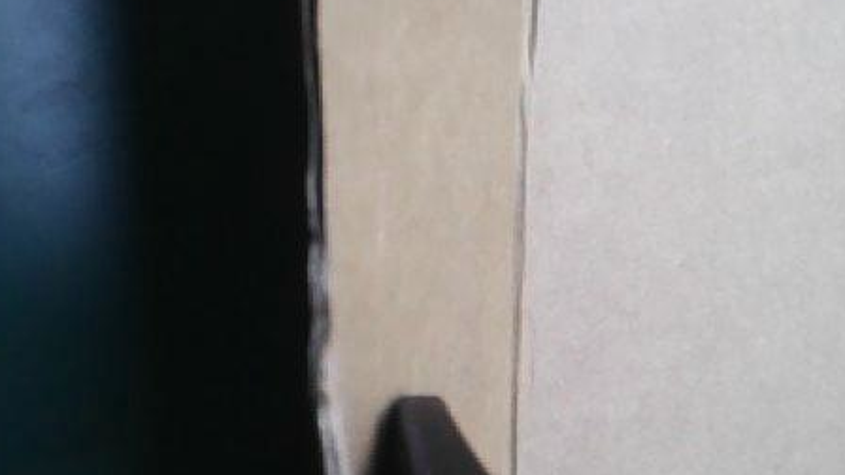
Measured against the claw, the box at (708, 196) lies right.
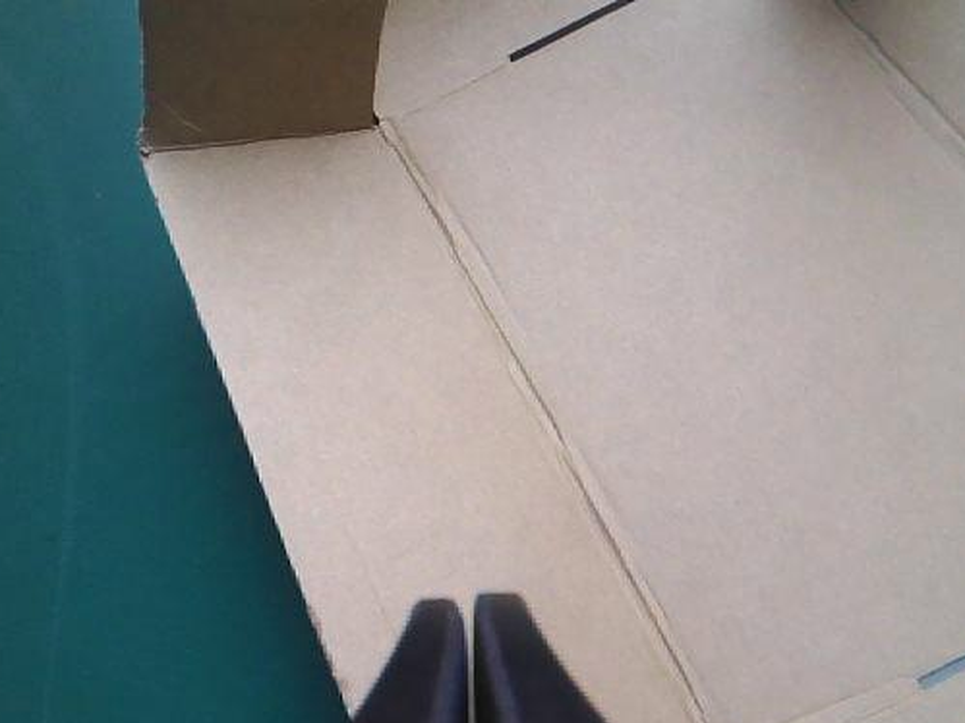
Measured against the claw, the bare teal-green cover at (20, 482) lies left.
